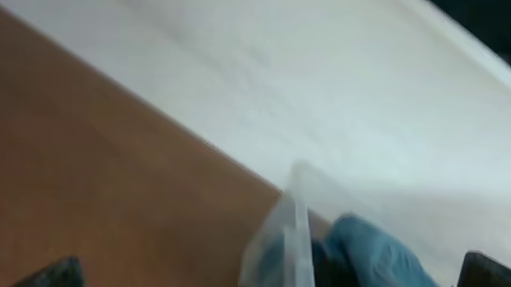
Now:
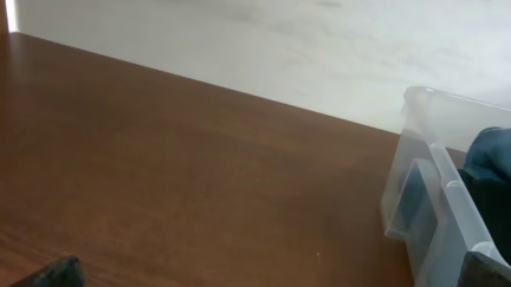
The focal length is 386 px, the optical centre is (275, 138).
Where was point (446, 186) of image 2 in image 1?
[298, 262]
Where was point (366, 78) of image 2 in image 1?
[269, 133]
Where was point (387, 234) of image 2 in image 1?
[240, 285]
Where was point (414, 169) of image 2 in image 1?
[280, 235]
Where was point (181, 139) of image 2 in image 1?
[74, 136]
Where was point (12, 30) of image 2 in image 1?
out of view
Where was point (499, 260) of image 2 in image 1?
out of view
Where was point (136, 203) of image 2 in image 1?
[3, 191]
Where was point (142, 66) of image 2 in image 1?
[57, 43]
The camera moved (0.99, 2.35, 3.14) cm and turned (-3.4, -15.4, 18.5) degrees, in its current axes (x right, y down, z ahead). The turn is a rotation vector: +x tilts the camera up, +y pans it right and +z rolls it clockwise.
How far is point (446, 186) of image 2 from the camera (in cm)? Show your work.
Same point in image 1: (298, 262)
Lens distortion: small
Without the rotation = (298, 262) rotated by (3.4, 15.4, -18.5) degrees = (441, 213)
Shift in y = 213 - 186 = 27 px
Pixels from centre = 213 - 138 = 75 px
Depth = (focal length * move down - pixels from centre * move ahead) / shift = (386 * 2.35 - 75 * 3.14) / 27 = (907.1 - 235.5) / 27 = 671.6 / 27 = 24.9 cm
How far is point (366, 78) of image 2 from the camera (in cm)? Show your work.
Same point in image 1: (269, 133)
Lens distortion: small
Without the rotation = (269, 133) rotated by (3.4, 15.4, -18.5) degrees = (368, 95)
Shift in y = 95 - 78 = 17 px
Pixels from centre = 95 - 138 = -43 px
Depth = (focal length * move down - pixels from centre * move ahead) / shift = (386 * 2.35 - (-43) * 3.14) / 17 = (907.1 - (-135.02)) / 17 = 1042.12 / 17 = 61.3 cm
